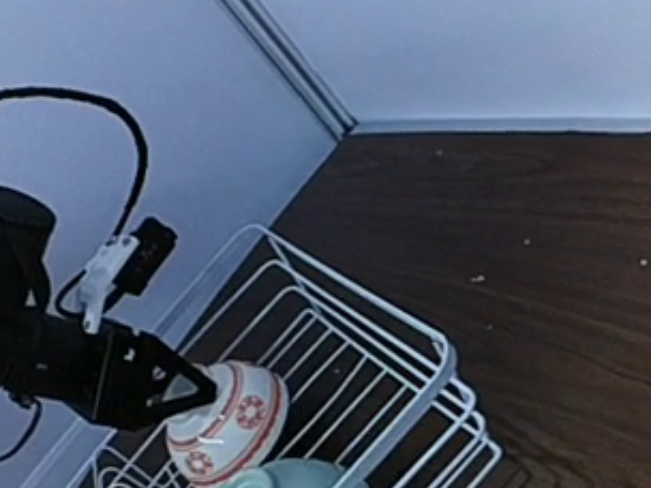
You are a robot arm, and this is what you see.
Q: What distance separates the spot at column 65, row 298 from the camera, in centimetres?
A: Roughly 51.8 centimetres.
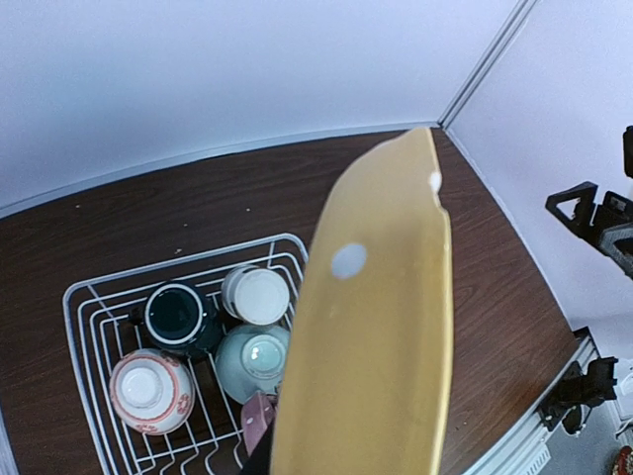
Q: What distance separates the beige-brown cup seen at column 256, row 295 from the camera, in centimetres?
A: Roughly 36.8 centimetres.
